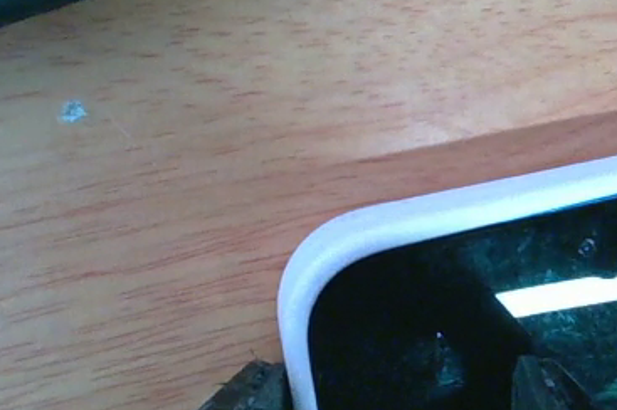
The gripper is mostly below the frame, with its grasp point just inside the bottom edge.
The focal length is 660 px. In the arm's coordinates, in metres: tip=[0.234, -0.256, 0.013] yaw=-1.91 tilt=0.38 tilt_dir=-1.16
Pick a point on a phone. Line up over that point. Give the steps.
Phone: pixel (611, 269)
Going straight down, the gripper lands at: (402, 397)
Error right in the picture: about 0.031 m
Error up in the picture: about 0.018 m
Picture right, in the arm's axes = (cos(yaw), sin(yaw)) = (cos(-1.91), sin(-1.91)) = (-0.333, -0.943)
Picture up, in the arm's axes = (-sin(yaw), cos(yaw)) = (0.943, -0.333)
Move = error right * picture right + error up * picture up = 0.031 * (-0.333, -0.943) + 0.018 * (0.943, -0.333) = (0.007, -0.035) m
New position = tip + move = (0.234, -0.256) + (0.007, -0.035) = (0.241, -0.291) m
Distance to move = sqrt(0.007^2 + (-0.035)^2) = 0.036 m
Lined up to begin with (within 0.02 m)? 0.036 >= 0.02, so no
